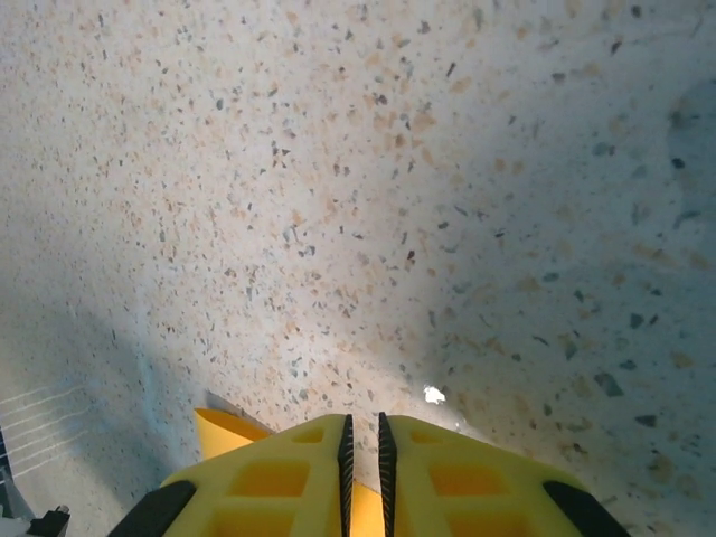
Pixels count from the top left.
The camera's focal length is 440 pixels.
From where this photo was taken, how far away is the paper @ (224, 431)?
Options: 22.0 centimeters | 15.2 centimeters
15.2 centimeters
Check which of pixel (87, 373) and pixel (361, 74) is farther from the camera.
Options: pixel (87, 373) | pixel (361, 74)
pixel (87, 373)
In this image, which is closer: pixel (388, 352) or pixel (508, 46)?
Options: pixel (508, 46) | pixel (388, 352)
pixel (508, 46)
Give me the depth of pixel (620, 55).
Options: 13.7 centimeters | 1.5 centimeters | 3.1 centimeters | 6.5 centimeters
6.5 centimeters
Distance of the paper @ (224, 431) relative to pixel (361, 74)?
Options: 12.4 centimeters | 8.8 centimeters
12.4 centimeters
